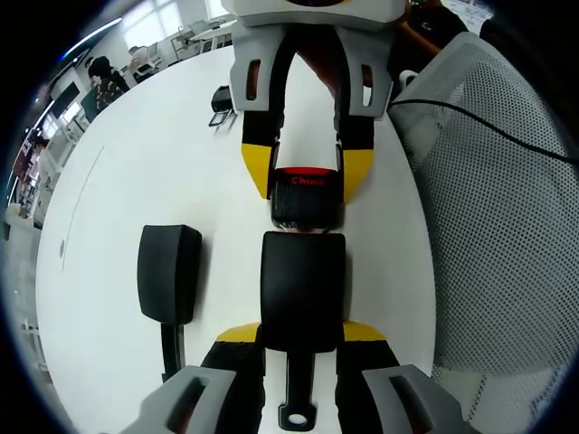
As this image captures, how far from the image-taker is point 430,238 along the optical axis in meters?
0.144

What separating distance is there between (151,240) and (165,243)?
16 millimetres

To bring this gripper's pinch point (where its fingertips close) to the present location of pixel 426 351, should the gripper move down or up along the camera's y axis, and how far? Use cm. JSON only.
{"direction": "down", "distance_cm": 4.3}

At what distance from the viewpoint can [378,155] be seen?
164 millimetres

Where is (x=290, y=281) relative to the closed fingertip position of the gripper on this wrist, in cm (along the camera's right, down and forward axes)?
(-0.7, -2.9, -1.3)

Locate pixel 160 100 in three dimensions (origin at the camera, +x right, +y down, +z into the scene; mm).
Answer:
(-250, -233, 222)

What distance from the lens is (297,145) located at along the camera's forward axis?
16.7cm

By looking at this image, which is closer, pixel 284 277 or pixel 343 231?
pixel 284 277

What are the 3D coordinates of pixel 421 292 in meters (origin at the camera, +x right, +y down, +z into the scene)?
(0.098, 0.051, 0.123)

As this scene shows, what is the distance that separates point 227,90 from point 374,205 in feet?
0.701

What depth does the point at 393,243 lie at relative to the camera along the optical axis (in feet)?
0.448

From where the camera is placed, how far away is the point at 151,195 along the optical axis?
0.154 m

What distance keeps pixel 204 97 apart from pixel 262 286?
274mm

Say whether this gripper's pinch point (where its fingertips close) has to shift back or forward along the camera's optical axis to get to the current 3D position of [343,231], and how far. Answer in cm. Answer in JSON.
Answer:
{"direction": "forward", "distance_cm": 2.5}

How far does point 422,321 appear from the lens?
0.377 ft

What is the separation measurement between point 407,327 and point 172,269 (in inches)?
7.05

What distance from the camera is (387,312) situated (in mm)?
120

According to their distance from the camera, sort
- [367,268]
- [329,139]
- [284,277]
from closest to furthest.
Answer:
1. [284,277]
2. [367,268]
3. [329,139]

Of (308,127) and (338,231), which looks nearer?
(338,231)

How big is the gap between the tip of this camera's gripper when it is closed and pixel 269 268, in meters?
0.042

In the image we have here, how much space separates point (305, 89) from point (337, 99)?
0.137 meters

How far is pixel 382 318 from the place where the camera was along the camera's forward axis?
11.8 centimetres

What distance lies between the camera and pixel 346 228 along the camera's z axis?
14.1 cm

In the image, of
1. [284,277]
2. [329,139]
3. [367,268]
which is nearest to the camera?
[284,277]

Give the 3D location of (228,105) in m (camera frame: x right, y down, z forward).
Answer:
(-0.081, -0.144, 0.180)

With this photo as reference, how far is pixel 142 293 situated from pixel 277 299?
11.4 centimetres
